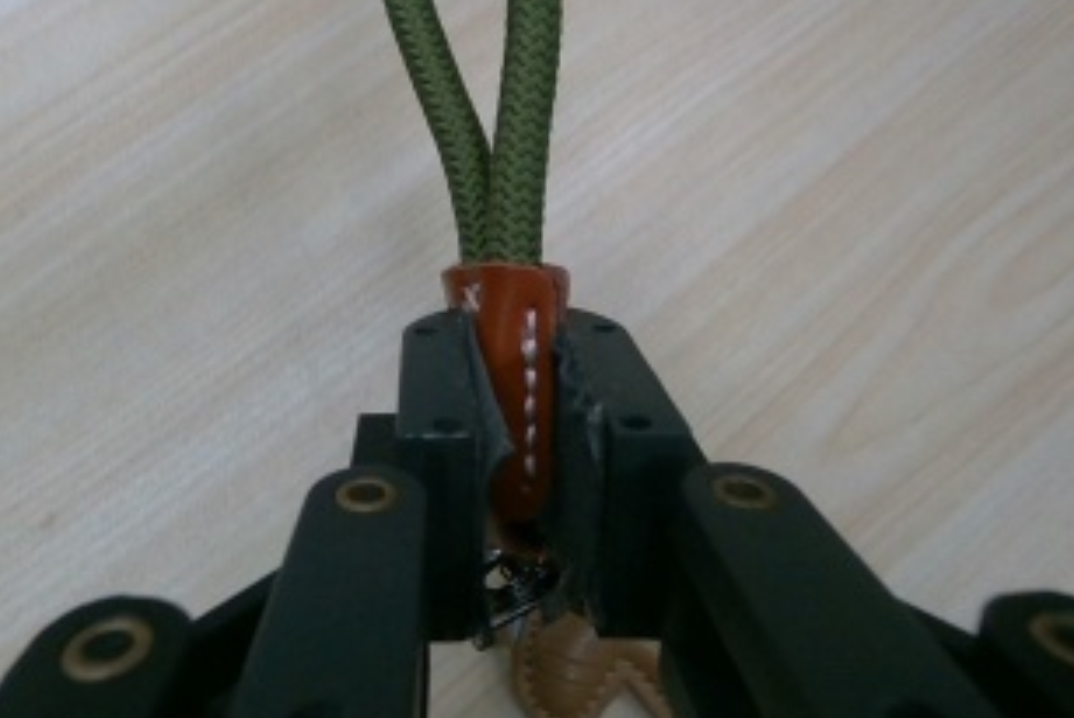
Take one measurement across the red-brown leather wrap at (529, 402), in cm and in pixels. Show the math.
Physical size: about 2.9 cm
Edge pixels: (500, 264), (548, 487)
Size in pixels = sqrt((548 - 500)^2 + (487 - 264)^2) = 228 px
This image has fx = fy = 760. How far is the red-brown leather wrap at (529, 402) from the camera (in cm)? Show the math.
Depth = focal length * physical size / size in pixels = 760 * 2.9 / 228 = 9.7 cm
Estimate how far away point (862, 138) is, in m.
0.167
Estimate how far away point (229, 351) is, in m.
0.152
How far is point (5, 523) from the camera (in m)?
0.142
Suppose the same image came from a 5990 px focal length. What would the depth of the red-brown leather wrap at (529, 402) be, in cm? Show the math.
Depth = focal length * physical size / size in pixels = 5990 * 2.9 / 228 = 76.2 cm
